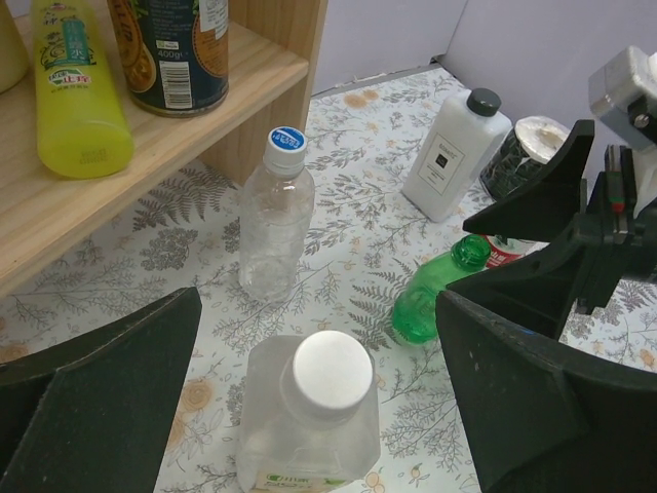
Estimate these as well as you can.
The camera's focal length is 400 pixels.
<question>Does hugging the left side of the frame give less or more clearance from the green cap at <470, 254> than hugging the right side?
1: less
2: more</question>
<answer>2</answer>
<question>To push the small green bottle at <414, 312> toward the white cap at <283, 158>, which side of the small green bottle at <414, 312> does my hand go on, left or right, from the camera's view?
1: left
2: right</question>
<answer>2</answer>
<question>From the camera's view, which of the two is not the leftmost: the white cap at <283, 158> or the small green bottle at <414, 312>?
1: the small green bottle
2: the white cap</question>
<answer>1</answer>
<question>If paint floods the photo upward from the bottom, does the white cap at <283, 158> stay clear of it longer than the small green bottle at <414, 312>?
1: yes
2: no</question>
<answer>1</answer>
